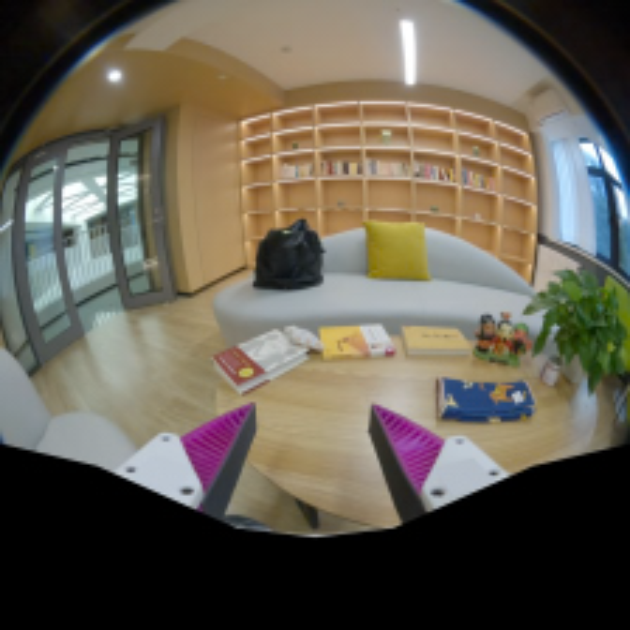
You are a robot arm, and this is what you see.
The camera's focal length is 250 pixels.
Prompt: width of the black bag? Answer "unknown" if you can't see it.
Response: Roughly 0.35 m.

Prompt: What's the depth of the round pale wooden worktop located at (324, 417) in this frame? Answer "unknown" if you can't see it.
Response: 0.47 m from the camera.

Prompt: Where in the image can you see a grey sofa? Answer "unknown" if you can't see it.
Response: (367, 291)

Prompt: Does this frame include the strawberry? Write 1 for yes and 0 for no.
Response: 0

